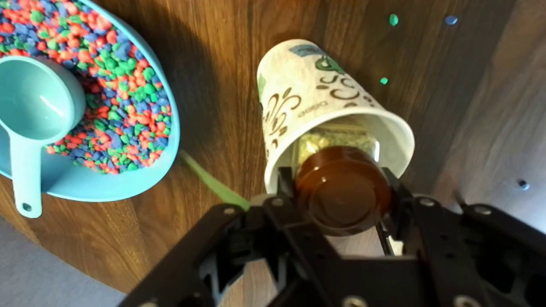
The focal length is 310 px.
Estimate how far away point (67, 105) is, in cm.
23.3
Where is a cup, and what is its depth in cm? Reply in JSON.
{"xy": [298, 81], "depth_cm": 18.3}
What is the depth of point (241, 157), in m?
0.33
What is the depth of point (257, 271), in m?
0.46
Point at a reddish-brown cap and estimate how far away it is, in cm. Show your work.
Position in the image: (341, 192)
Edge pixels: (308, 157), (375, 224)
Size in the image = √((375 − 308)² + (224 − 157)²) = 95 px
Real size ≈ 4.3 cm
Depth = focal length × real size / size in the image = 310 × 4.3 / 95 = 14.0 cm
